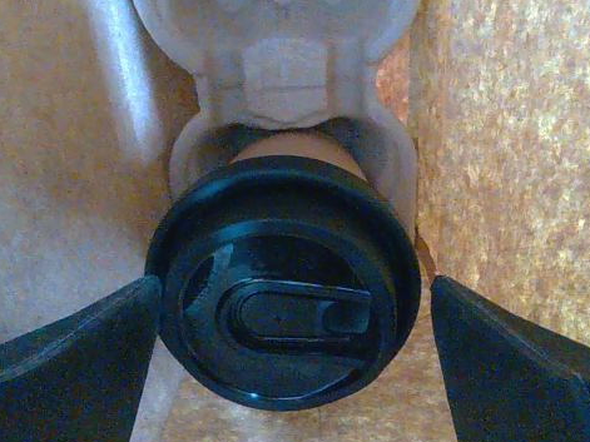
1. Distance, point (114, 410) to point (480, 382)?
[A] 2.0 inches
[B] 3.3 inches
B
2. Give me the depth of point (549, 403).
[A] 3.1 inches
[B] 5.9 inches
A
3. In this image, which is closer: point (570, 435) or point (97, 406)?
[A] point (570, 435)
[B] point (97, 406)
A
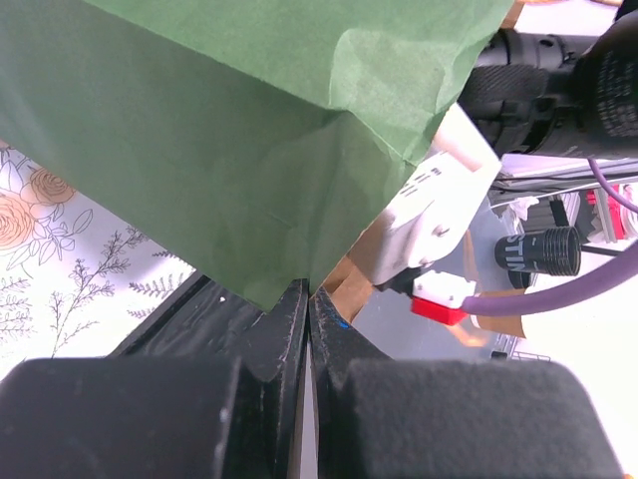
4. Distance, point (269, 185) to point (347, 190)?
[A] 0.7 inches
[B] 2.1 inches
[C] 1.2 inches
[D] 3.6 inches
C
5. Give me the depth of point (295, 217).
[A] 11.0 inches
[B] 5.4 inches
B
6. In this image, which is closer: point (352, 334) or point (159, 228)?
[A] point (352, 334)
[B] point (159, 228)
A
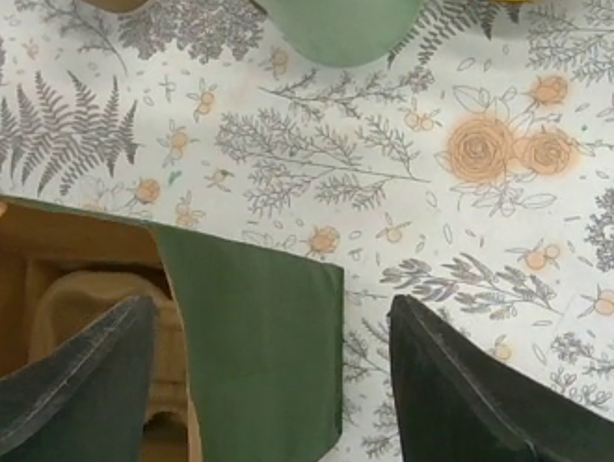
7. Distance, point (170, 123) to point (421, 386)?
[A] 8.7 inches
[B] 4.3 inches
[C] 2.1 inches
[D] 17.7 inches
D
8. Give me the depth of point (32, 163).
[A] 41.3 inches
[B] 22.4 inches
B
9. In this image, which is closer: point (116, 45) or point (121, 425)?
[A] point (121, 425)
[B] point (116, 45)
A
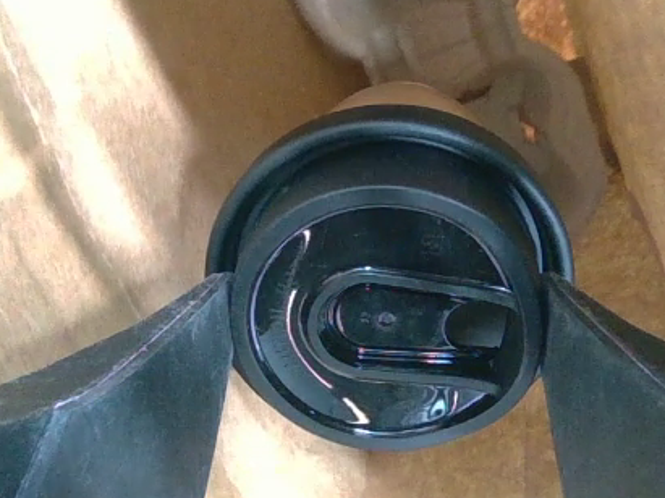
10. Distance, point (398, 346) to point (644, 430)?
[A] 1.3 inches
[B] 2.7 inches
B
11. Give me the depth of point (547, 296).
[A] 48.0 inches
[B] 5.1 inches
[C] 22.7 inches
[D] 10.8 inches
B
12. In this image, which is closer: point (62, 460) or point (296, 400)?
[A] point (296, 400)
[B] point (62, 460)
B
